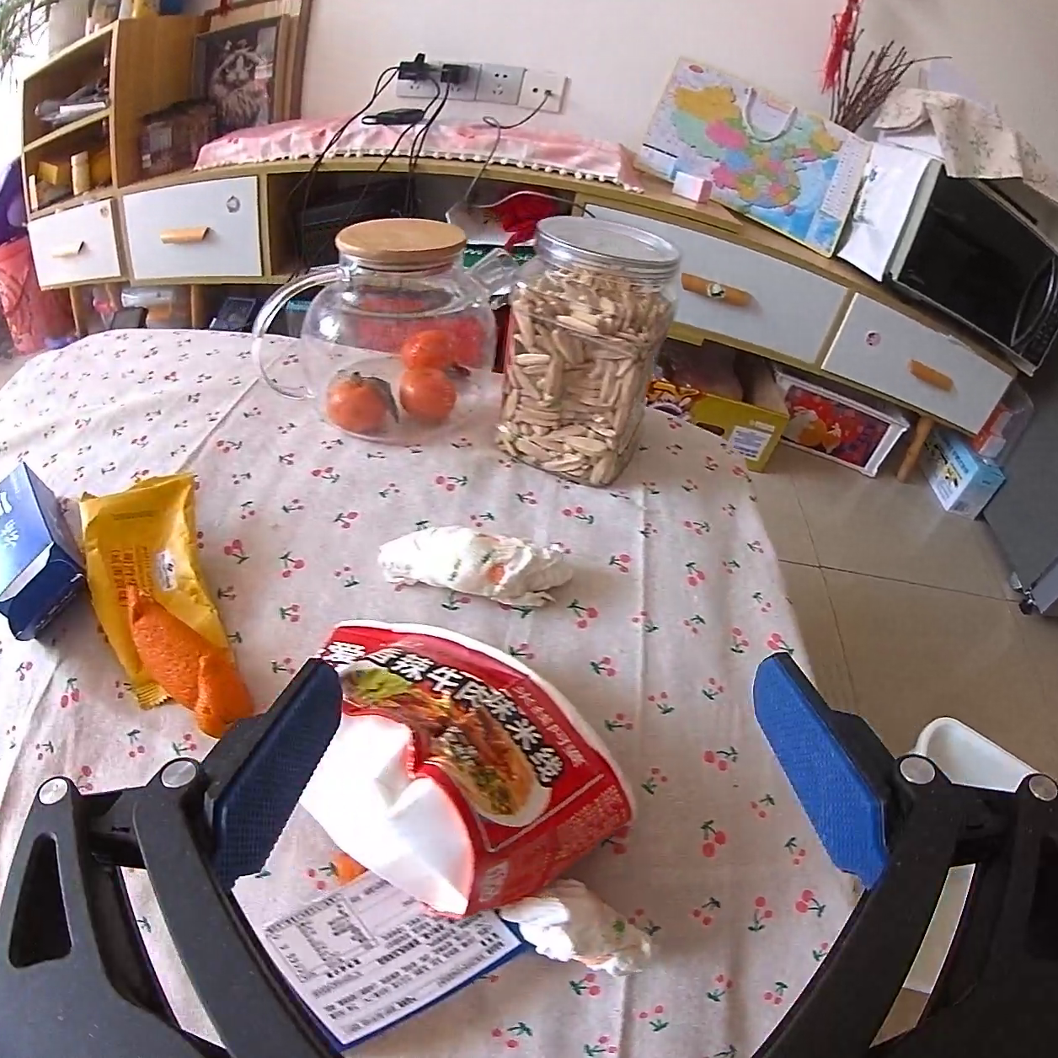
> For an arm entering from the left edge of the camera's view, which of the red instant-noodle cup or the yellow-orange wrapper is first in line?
The yellow-orange wrapper.
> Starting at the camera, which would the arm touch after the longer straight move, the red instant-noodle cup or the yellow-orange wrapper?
The yellow-orange wrapper.
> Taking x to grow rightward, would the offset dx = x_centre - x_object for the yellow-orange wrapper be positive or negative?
Positive.
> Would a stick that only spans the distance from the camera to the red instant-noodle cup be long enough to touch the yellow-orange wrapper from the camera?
No.
